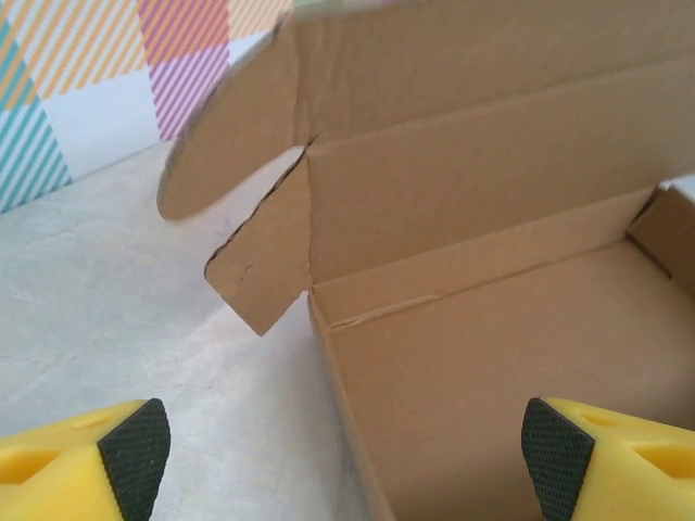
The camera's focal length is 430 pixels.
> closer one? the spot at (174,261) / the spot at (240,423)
For the spot at (174,261) versus the spot at (240,423), closer to the camera is the spot at (240,423).
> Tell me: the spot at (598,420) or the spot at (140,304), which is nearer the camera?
Of the spot at (598,420) and the spot at (140,304), nearest the camera position is the spot at (598,420).
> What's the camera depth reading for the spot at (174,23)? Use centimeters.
The spot at (174,23) lies at roughly 34.6 cm from the camera.
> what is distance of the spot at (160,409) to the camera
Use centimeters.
The camera is separated from the spot at (160,409) by 9.0 cm.
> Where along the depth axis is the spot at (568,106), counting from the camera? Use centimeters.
From where the picture was taken, the spot at (568,106) is about 19.1 cm away.
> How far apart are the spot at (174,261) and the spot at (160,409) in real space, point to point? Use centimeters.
The spot at (174,261) and the spot at (160,409) are 26.0 cm apart.
